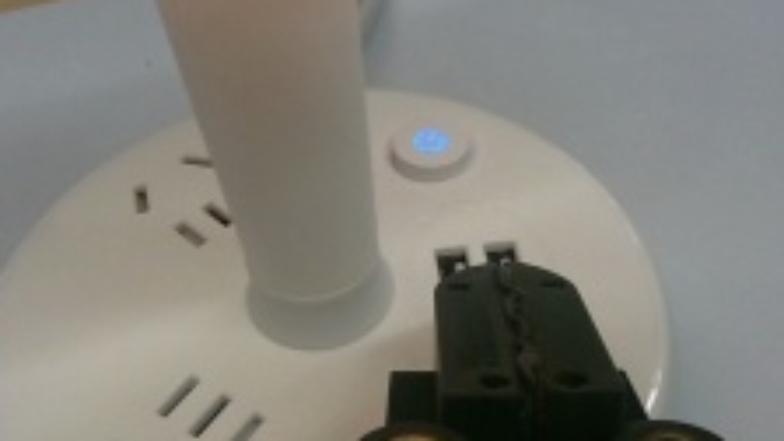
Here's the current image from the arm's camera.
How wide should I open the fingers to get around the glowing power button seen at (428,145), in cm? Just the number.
1.5
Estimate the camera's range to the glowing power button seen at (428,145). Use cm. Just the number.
14.7
